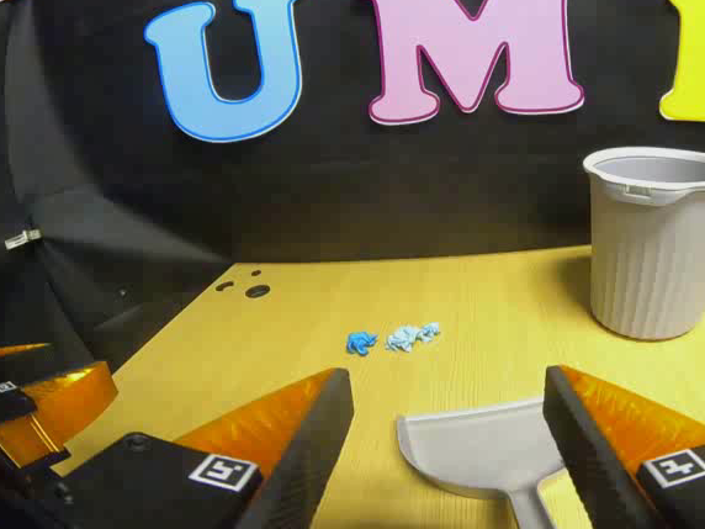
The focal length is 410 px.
Question: Guess how far the dustpan near 488,455 is from the lens. A rough figure will do. Don't use digits.
Answer: thirty-five centimetres

Question: how far behind the spot at 477,65, depth-wise, is the spot at 287,345? A rough figure will do. Don't use digits.
Answer: twelve centimetres

Question: what is distance of the spot at 656,301 to the camera
A rough figure will do. Don't use digits.
Answer: thirty-eight centimetres

Question: So how much further back is the spot at 165,9 than the spot at 388,461, then? A rough figure will do. Don't use digits.
Answer: fourteen centimetres

Question: Of the two, the spot at 220,93 and the spot at 378,26, which is closest to the camera?
Answer: the spot at 378,26

Question: Not the pixel distance, the real one: how far is the spot at 165,9 from the dustpan near 488,455? A rough figure will do. Don't use digits.
Answer: eighty-eight centimetres

Question: How far off is the spot at 220,93 from the spot at 656,301? A rough figure will do. Don't use digits.
Answer: seventy-six centimetres

